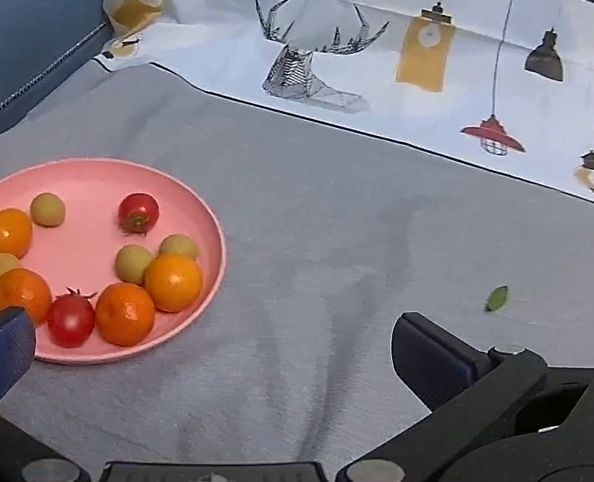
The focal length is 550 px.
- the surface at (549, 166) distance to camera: 57 cm.
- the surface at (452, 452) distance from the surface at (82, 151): 44 cm.
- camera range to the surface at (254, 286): 39 cm.
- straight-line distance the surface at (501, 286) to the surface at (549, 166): 22 cm.
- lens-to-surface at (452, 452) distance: 7 cm.
